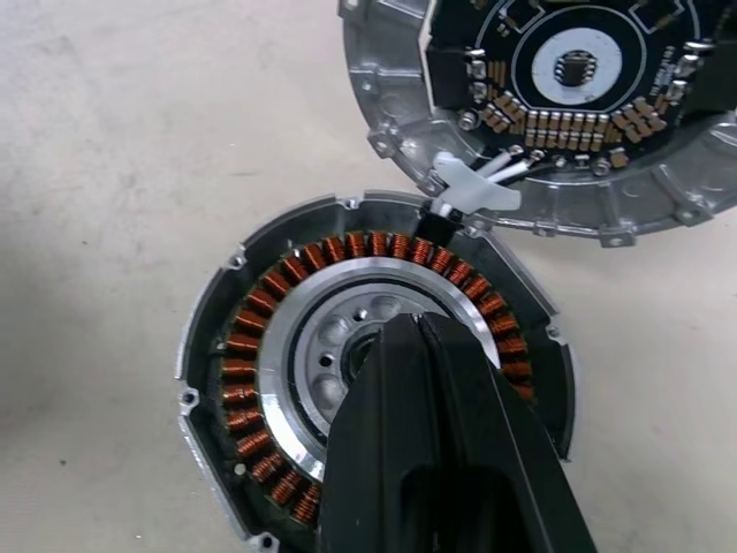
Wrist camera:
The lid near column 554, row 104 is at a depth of 9.7cm.
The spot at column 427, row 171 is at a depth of 11.5cm.
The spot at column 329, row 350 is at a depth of 11.2cm.
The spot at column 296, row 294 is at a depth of 11.6cm.
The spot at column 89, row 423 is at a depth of 11.9cm.
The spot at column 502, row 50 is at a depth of 9.3cm.
